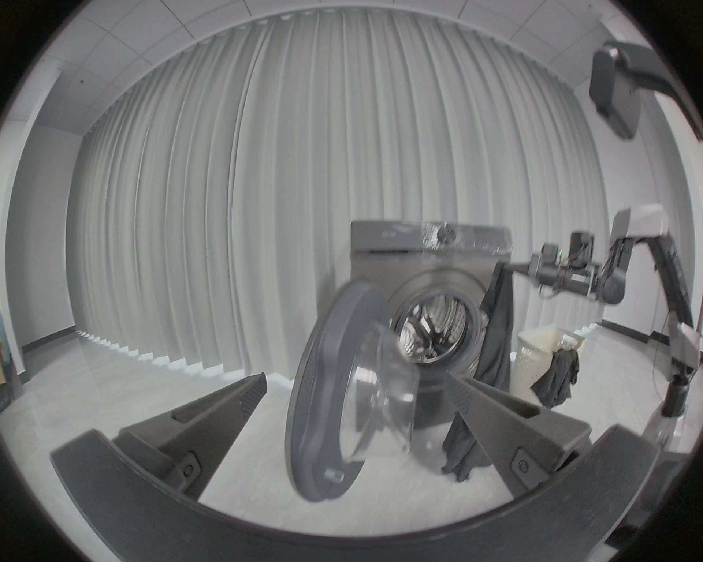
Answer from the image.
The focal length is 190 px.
I'd like the distance from the camera to the spot at pixel [395, 318]. Report lengths in millimeters. Number only.
Answer: 610
I'm trying to tell which is farther from the camera, the spot at pixel [426, 446] or the spot at pixel [243, 335].
Answer: spot at pixel [243, 335]
Checking: how far is the spot at pixel [238, 373] from the spot at pixel [485, 145]? Report lengths in millimeters. Number only.
Answer: 2196
For this image, determine the depth of the spot at pixel [238, 373]. Report lengths in millimeters. Number only.
Answer: 1066
If I'm looking through this camera, how far away is the spot at pixel [517, 252]? Report lengths in millimeters. Number only.
Answer: 981
Tell me the distance from the camera to the spot at pixel [485, 145]. Report lengths in millimeters. Number only.
Answer: 894
